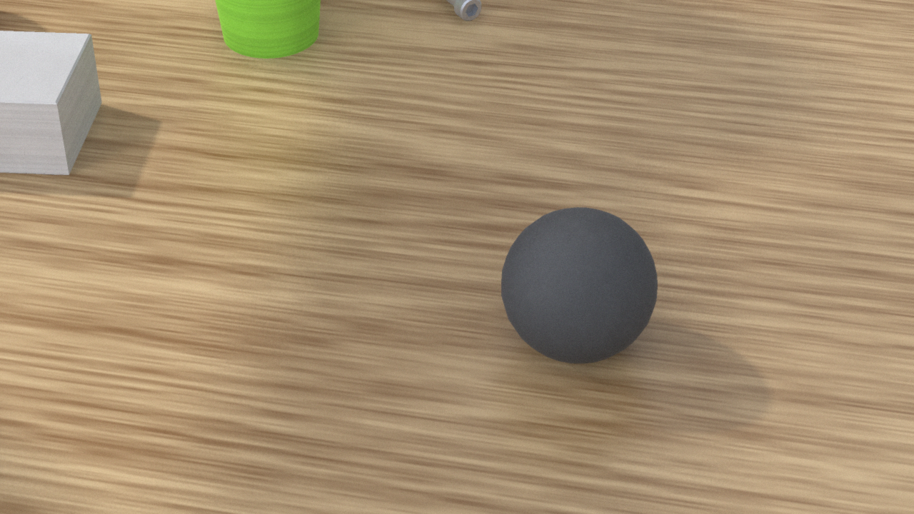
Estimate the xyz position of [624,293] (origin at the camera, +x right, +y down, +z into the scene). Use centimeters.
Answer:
(5.8, 1.3, 60.3)

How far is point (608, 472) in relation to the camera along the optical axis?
59.1cm

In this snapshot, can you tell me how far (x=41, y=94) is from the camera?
0.719 metres

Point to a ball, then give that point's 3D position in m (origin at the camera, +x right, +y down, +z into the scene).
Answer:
(579, 285), at (0.042, 0.010, 0.599)

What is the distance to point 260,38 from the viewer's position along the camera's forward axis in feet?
2.641

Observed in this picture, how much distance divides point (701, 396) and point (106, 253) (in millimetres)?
245

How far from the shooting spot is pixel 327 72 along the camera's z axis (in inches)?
31.59

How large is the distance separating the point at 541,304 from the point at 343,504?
0.098 metres

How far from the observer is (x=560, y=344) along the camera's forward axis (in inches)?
24.00

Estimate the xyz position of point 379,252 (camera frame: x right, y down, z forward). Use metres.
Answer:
(-0.031, -0.002, 0.691)

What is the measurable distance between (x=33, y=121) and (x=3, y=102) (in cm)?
1.4

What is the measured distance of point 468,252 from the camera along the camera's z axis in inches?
27.20

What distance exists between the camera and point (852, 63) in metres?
0.806

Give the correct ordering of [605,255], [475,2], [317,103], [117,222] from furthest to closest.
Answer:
1. [475,2]
2. [317,103]
3. [117,222]
4. [605,255]

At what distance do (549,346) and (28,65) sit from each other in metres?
0.274

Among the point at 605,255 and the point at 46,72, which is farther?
the point at 46,72

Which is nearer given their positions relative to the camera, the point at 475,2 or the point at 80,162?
the point at 80,162

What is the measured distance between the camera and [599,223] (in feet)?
2.004
